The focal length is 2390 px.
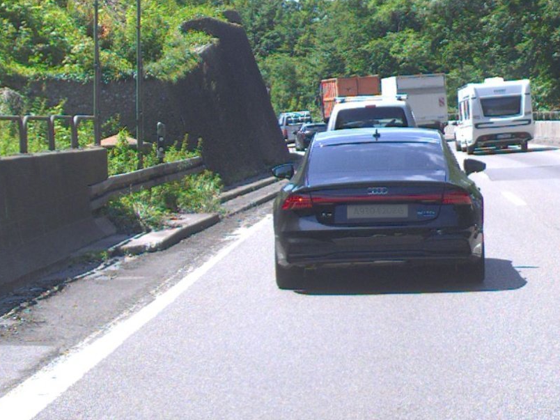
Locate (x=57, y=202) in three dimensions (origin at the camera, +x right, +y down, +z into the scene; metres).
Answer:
(-2.29, -0.08, 24.74)

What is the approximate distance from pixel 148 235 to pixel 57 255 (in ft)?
19.8

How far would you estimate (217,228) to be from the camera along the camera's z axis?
32842mm

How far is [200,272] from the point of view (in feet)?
80.2

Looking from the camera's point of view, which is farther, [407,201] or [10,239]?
[10,239]

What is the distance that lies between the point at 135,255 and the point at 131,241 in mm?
1434

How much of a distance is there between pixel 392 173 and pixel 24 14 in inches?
1146

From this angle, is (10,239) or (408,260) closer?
(408,260)

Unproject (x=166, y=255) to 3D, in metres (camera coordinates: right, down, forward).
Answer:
(-1.29, 0.52, 27.31)

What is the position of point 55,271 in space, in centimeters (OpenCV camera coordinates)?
(-218, 59, 2327)

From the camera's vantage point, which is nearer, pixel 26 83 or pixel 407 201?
pixel 407 201

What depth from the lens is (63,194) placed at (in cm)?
2512

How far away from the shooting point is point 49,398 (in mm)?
13436

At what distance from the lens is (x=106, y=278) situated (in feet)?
77.5

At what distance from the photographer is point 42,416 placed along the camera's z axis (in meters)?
12.6

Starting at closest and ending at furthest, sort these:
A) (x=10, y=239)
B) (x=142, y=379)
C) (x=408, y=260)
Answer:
(x=142, y=379) → (x=408, y=260) → (x=10, y=239)

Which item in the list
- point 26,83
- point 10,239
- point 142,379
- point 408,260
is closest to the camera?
point 142,379

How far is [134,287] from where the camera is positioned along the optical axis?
2247cm

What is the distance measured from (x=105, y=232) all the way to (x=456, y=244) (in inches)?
320

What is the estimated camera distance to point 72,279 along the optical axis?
2358 cm

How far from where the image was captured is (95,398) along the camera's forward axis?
1335 centimetres

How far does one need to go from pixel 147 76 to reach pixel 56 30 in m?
3.01

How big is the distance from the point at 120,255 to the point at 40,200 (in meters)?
2.43
